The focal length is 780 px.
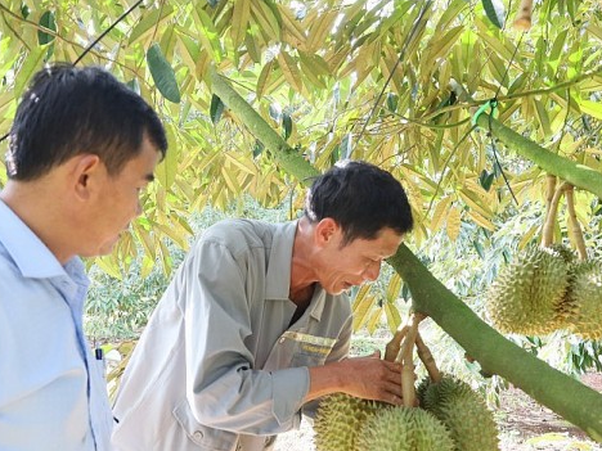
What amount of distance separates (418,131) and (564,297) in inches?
33.6

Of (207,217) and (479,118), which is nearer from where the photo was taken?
(479,118)

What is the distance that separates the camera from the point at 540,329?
1750 mm

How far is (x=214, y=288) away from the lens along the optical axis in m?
1.72

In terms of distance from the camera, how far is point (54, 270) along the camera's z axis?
1.11 metres

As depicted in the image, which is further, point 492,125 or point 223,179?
point 223,179

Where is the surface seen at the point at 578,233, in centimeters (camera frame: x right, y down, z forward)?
(56, 2, 160)

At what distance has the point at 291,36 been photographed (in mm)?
1783

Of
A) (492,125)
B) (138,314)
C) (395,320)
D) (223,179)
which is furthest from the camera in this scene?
(138,314)

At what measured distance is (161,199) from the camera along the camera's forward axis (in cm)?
249

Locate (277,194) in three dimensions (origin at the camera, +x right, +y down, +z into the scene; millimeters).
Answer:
(-100, -128, 3268)

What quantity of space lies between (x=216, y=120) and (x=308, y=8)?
0.43m

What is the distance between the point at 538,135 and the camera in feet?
9.10

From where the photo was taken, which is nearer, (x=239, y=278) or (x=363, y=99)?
(x=239, y=278)

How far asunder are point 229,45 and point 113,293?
6.64 meters

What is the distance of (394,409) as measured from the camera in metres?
1.53

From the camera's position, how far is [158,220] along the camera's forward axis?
2706 mm

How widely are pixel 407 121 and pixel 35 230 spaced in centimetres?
116

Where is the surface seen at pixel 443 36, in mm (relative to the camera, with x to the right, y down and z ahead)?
(368, -489, 2056)

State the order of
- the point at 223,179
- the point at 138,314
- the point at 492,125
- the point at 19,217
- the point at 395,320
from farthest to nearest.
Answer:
the point at 138,314
the point at 223,179
the point at 395,320
the point at 492,125
the point at 19,217

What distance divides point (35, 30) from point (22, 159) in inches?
21.0

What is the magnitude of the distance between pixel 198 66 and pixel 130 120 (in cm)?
50

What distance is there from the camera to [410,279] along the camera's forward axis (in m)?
1.36
